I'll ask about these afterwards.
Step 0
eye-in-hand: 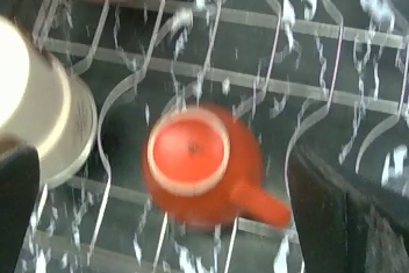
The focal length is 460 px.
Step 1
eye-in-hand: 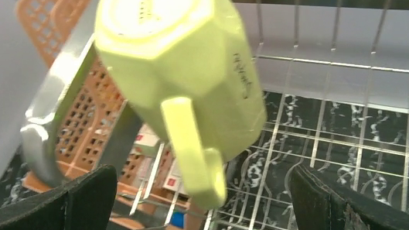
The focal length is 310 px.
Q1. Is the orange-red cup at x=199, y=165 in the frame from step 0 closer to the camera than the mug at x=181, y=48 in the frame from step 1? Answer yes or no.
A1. no

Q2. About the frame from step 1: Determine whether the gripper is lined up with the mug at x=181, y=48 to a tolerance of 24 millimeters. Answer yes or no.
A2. no

